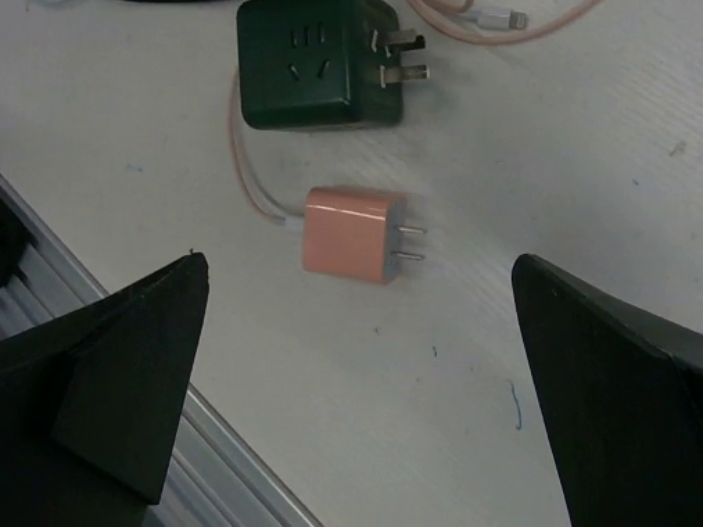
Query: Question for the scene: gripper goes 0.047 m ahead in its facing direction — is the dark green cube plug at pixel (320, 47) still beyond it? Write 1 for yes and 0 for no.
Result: 1
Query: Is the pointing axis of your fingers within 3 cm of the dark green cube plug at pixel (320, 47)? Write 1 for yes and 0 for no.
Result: 1
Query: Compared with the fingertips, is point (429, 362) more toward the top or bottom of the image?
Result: bottom
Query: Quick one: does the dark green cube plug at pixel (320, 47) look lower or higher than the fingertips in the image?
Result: higher
